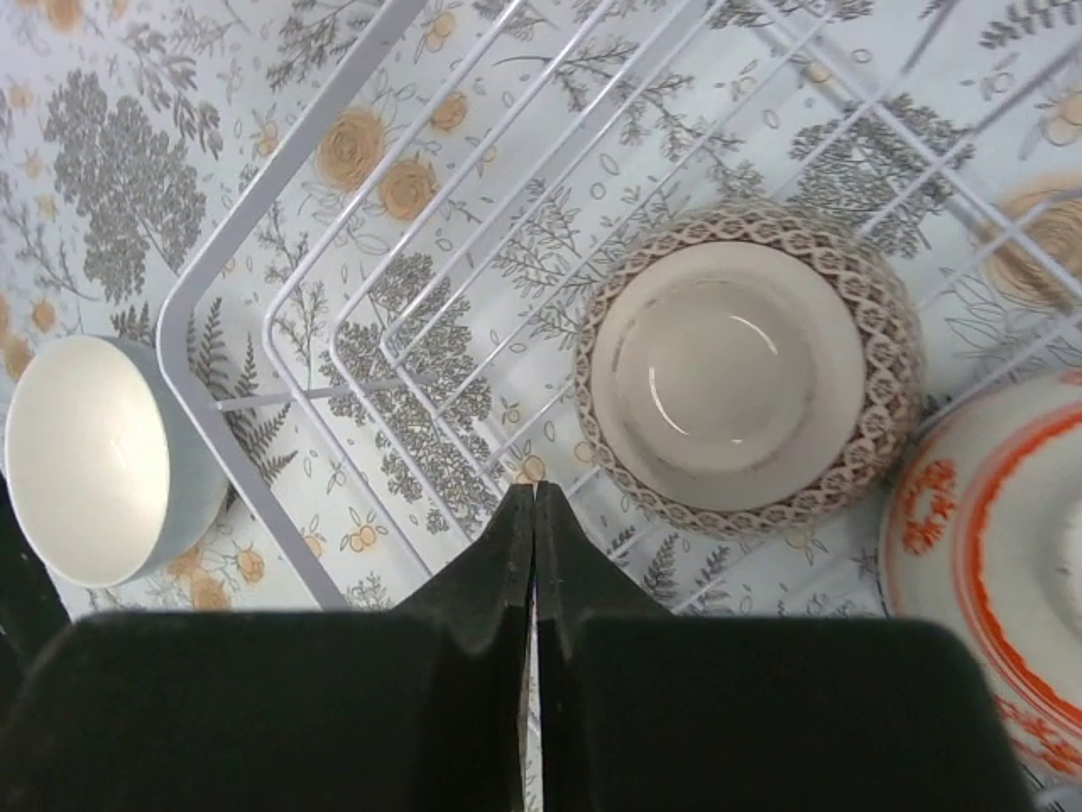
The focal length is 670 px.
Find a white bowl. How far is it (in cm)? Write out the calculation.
Location: (119, 482)
Edges: (37, 356), (160, 566)
Size in pixels = sqrt((160 - 37)^2 + (566 - 356)^2) = 243 px
Real size: about 11.9 cm
Distance = focal length * real size / size in pixels = 670 * 11.9 / 243 = 32.8 cm
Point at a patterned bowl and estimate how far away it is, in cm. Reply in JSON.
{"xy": [749, 362], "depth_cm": 17.0}
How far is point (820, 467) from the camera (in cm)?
17.5
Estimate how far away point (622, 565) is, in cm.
27.4
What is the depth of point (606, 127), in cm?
26.6
